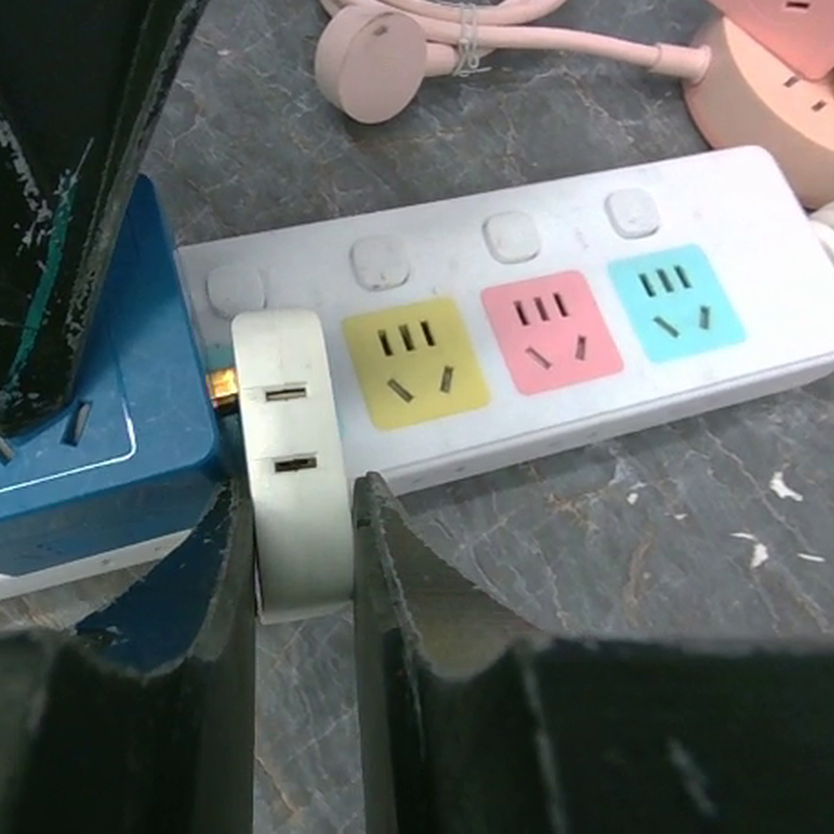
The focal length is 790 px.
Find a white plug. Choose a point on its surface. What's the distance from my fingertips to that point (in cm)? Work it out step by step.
Where the fingertips would meet: at (310, 488), depth ≈ 15.0 cm
White plug: at (297, 479), depth ≈ 13.1 cm
Ahead = object depth − fingertip depth = 13.1 − 15.0 = -1.9 cm
Right of the fingertips ≈ -0.2 cm
Down from the fingertips ≈ -0.3 cm
Total distance = √(ahead² + right² + down²) = √((-1.9)² + (-0.2)² + (-0.3)²) = 1.9 cm
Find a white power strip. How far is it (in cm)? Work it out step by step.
Pixel: (561, 314)
Edges: (504, 189), (552, 453)
Size in pixels = √((552 − 504)² + (453 − 189)²) = 268 px
Actual size ≈ 8.1 cm
Depth = focal length × actual size / size in pixels = 790 × 8.1 / 268 = 23.9 cm
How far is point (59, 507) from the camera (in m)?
0.129
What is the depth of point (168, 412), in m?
0.133
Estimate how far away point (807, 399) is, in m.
0.262
